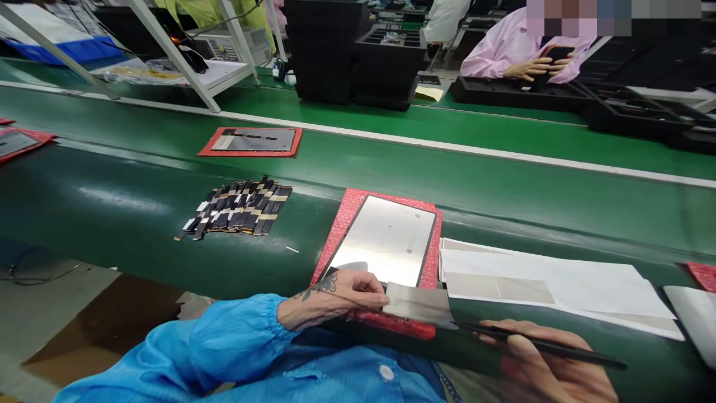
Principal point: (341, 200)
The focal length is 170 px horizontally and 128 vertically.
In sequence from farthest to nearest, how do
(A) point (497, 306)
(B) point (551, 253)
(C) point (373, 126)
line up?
(C) point (373, 126), (B) point (551, 253), (A) point (497, 306)

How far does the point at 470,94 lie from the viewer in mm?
697

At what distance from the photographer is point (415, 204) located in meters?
0.366

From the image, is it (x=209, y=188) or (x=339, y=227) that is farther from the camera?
(x=209, y=188)

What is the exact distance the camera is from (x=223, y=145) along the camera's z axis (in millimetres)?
551

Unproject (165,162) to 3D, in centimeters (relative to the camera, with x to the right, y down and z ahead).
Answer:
(-50.3, -14.4, 49.7)

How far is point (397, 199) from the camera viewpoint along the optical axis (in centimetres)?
37.0

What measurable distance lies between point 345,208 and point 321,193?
103 millimetres

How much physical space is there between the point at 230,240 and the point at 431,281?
0.389m

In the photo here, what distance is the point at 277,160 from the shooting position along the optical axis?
508 mm

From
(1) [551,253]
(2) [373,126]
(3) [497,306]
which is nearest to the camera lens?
(3) [497,306]

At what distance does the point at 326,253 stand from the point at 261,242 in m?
0.147

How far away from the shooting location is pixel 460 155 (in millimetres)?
493

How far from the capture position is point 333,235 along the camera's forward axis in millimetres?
324

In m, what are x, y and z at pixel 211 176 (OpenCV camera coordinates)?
(-0.343, -0.083, 0.459)

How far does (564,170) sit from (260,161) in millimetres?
866

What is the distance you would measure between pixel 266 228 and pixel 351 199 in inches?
7.88

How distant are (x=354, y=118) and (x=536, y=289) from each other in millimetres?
844

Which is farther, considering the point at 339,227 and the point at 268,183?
the point at 268,183

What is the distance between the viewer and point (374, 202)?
14.33 inches

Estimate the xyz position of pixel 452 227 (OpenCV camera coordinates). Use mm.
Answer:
(243, 79, 378)

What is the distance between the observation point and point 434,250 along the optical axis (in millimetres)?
316
